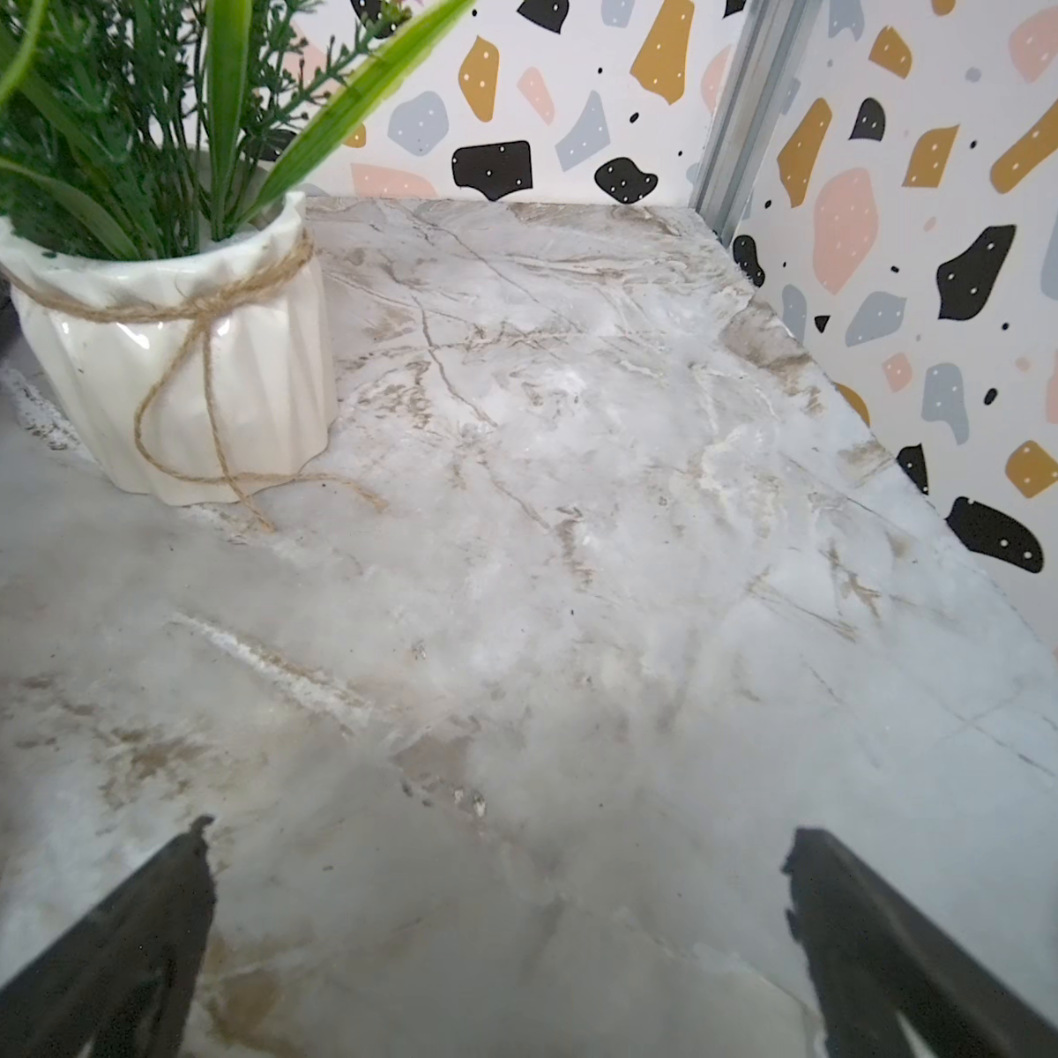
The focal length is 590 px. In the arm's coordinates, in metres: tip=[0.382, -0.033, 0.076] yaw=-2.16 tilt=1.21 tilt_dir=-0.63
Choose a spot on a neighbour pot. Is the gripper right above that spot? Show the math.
Neighbour pot: pixel (183, 350)
Spot straight below the gripper: (480, 944)
Offset right in the image: about -0.093 m
Offset up in the image: about 0.119 m
Image right, in the arm's axes = (cos(yaw), sin(yaw)) = (cos(-2.16), sin(-2.16)) = (-0.556, -0.831)
Image up, in the arm's axes = (-sin(yaw), cos(yaw)) = (0.831, -0.556)
Move = offset right * image right + offset up * image up = -0.093 * (-0.556, -0.831) + 0.119 * (0.831, -0.556) = (0.151, 0.011) m
Goal = tip + move = (0.382, -0.033) + (0.151, 0.011) = (0.533, -0.022) m
Distance to move = sqrt(0.151^2 + 0.011^2) = 0.151 m
Lined up (within 0.02 m)? 0.151 >= 0.02, so no
